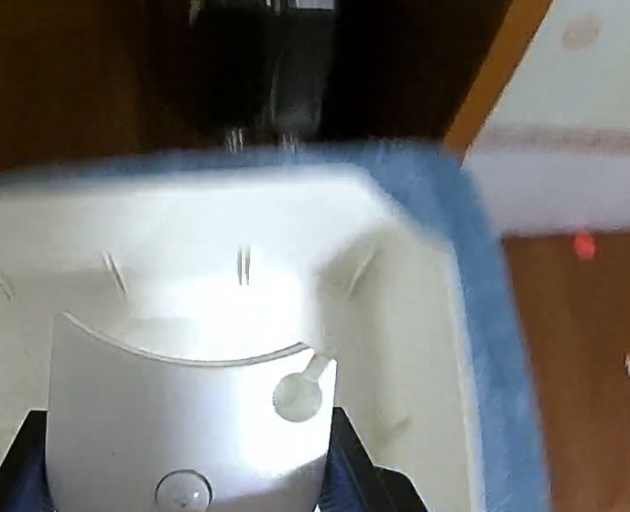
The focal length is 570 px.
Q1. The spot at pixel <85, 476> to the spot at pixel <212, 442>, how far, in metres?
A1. 0.024 m

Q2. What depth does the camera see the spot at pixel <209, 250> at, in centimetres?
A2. 23.8 cm

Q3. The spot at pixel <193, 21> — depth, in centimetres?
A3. 91.8 cm

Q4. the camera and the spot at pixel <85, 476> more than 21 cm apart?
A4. nope

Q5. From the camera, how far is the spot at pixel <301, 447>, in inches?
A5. 3.9 in

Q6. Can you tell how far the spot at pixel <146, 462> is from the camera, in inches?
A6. 3.7 in

